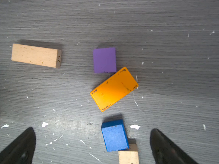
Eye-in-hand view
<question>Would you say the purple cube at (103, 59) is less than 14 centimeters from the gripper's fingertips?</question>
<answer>yes</answer>
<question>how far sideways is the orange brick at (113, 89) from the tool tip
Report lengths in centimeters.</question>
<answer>right: 2.9 centimeters</answer>
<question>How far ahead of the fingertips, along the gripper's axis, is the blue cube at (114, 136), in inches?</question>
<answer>about 1.6 inches</answer>
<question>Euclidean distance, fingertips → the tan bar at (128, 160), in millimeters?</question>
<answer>about 103 millimeters</answer>
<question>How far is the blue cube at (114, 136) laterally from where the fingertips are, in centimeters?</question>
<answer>right: 3.0 centimeters</answer>
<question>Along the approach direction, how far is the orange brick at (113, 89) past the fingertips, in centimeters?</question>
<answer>about 6.7 centimeters</answer>
